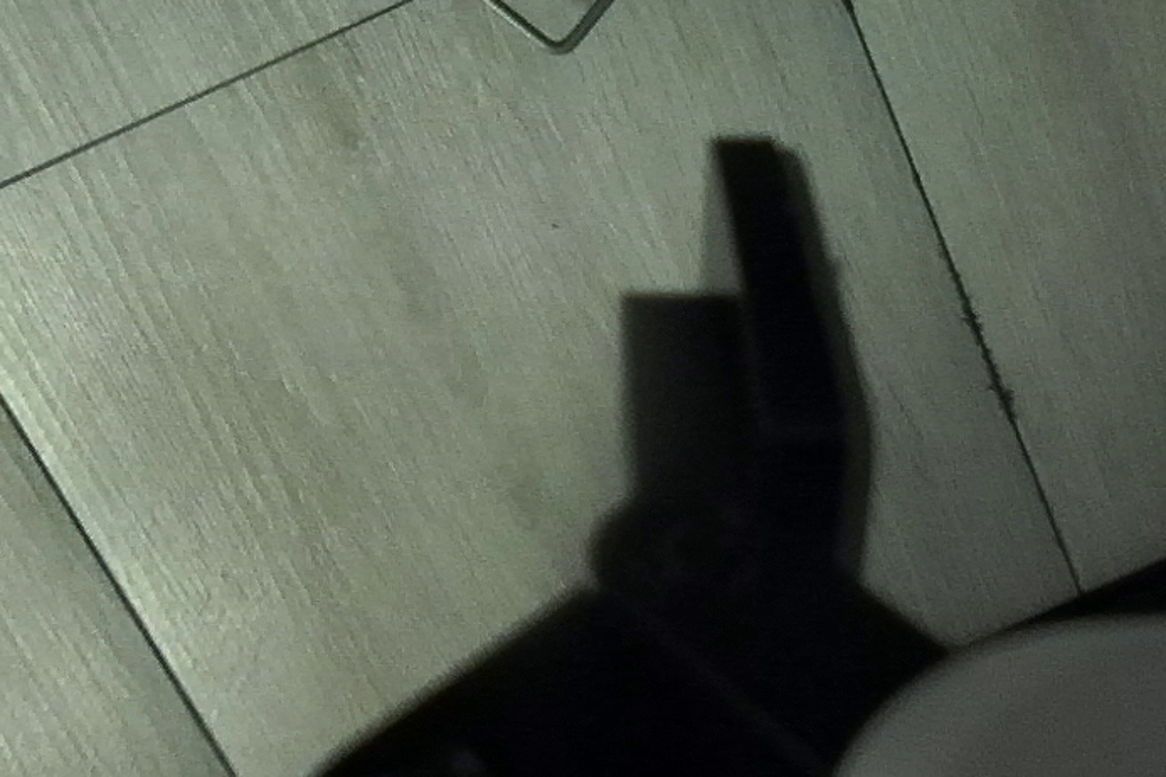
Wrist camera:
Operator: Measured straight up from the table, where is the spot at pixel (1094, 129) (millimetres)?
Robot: 0 millimeters
